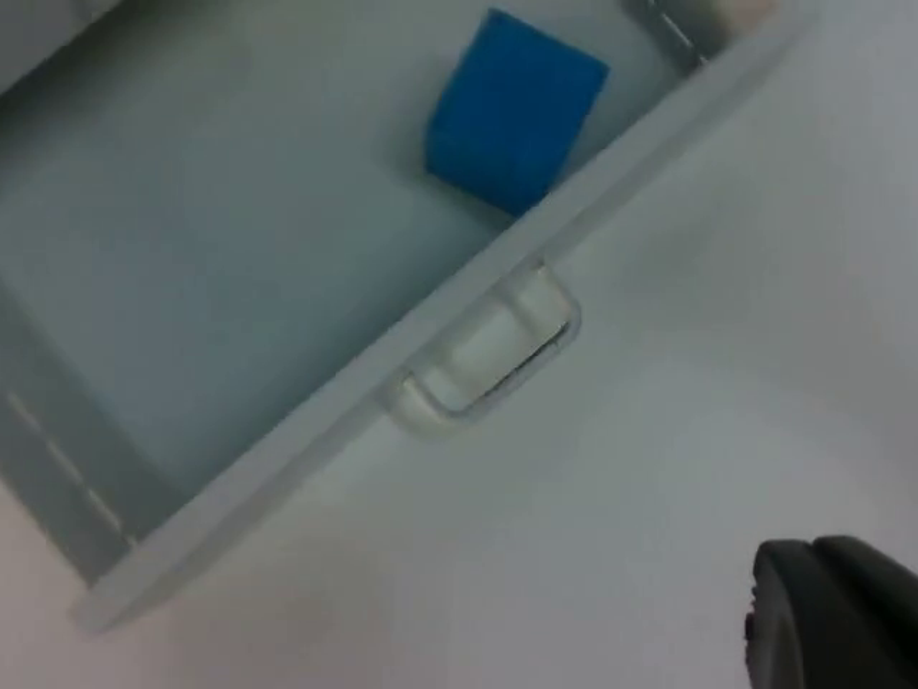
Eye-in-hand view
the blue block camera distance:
328 mm
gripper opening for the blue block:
51 mm
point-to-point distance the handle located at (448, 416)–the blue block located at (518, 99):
125 mm
